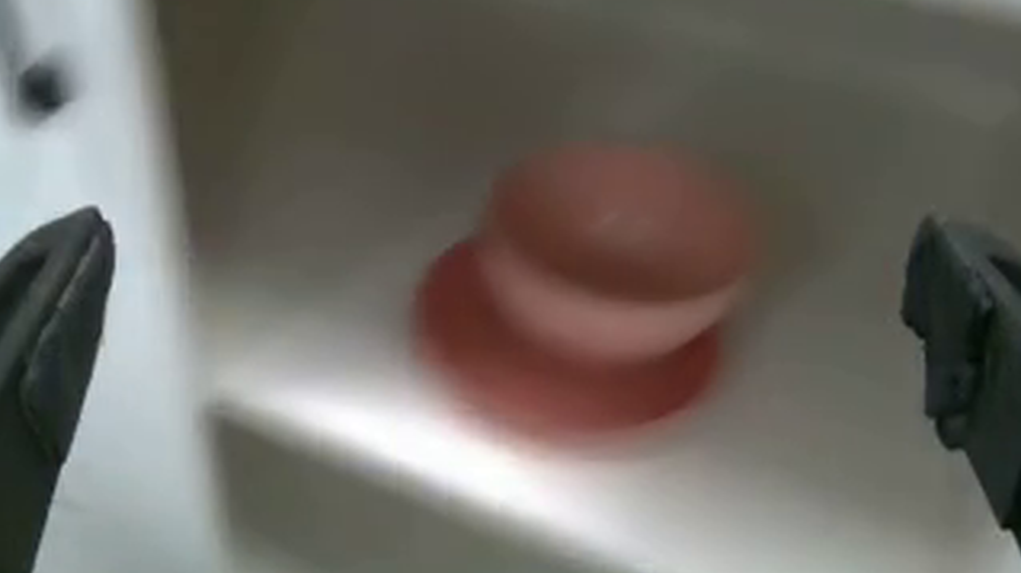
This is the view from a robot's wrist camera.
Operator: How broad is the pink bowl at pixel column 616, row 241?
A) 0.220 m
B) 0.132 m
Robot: B
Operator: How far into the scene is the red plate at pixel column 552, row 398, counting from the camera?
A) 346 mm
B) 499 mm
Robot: B
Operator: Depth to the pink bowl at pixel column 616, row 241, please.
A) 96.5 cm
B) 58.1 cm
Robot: B
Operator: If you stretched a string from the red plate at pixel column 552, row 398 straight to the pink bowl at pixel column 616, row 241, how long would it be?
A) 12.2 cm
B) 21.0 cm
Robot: A
